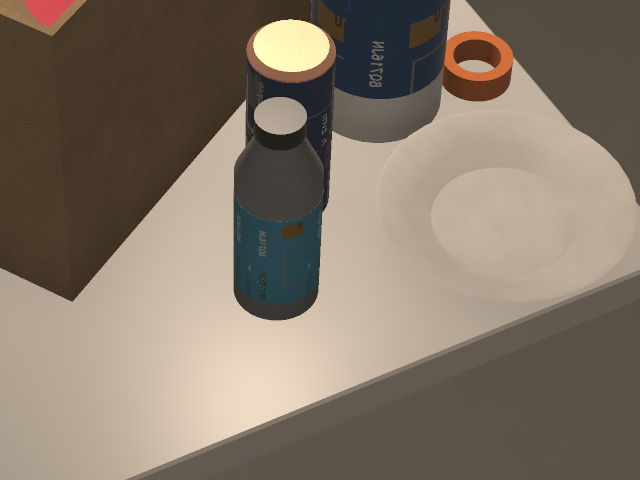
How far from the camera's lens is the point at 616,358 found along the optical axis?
85.46 inches

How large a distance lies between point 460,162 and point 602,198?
3.72 inches

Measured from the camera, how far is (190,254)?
141.7 cm

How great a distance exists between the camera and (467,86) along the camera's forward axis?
59.28 inches

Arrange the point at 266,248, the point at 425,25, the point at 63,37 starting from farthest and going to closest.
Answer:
1. the point at 425,25
2. the point at 266,248
3. the point at 63,37

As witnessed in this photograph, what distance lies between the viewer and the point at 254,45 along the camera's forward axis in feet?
4.427

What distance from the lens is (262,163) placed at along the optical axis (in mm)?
1299

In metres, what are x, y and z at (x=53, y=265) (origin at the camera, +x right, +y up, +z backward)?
(-0.160, -0.015, -1.372)

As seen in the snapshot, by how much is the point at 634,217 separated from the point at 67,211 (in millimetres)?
354

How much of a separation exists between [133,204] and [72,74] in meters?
0.165

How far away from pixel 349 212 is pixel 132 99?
17.4cm

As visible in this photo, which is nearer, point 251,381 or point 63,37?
point 63,37

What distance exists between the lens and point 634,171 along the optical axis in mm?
2336

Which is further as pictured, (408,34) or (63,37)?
(408,34)

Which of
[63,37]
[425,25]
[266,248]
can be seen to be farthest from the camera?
[425,25]

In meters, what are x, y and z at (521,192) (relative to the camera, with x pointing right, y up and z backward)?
(0.128, 0.030, -1.455)

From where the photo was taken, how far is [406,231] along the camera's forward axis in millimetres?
1416

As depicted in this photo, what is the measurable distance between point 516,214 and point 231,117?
0.201 meters

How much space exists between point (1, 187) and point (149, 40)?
123 millimetres

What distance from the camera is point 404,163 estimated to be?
1.451 metres

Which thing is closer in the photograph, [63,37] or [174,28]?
[63,37]

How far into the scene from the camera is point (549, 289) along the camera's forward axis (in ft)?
4.541

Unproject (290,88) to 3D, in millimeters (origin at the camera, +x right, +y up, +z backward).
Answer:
(-17, 89, -1340)
